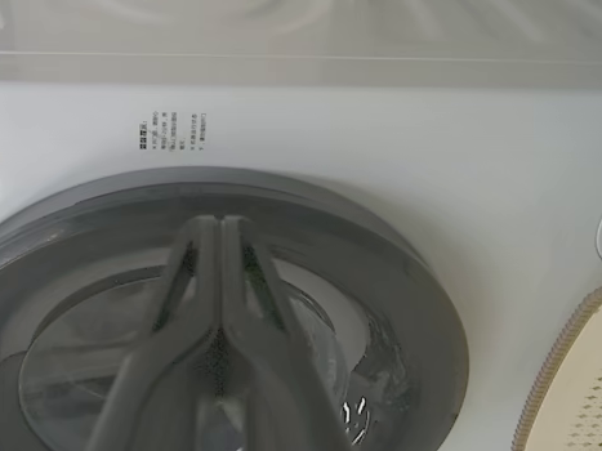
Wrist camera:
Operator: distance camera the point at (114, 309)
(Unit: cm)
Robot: 49.0cm.
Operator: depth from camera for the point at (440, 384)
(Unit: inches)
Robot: 21.0in.
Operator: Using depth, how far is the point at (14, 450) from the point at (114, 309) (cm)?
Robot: 18.2cm.
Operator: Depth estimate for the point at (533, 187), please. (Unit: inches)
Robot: 19.0in.
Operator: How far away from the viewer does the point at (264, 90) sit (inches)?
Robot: 15.5in.
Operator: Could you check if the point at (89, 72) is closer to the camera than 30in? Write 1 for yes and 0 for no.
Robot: 1
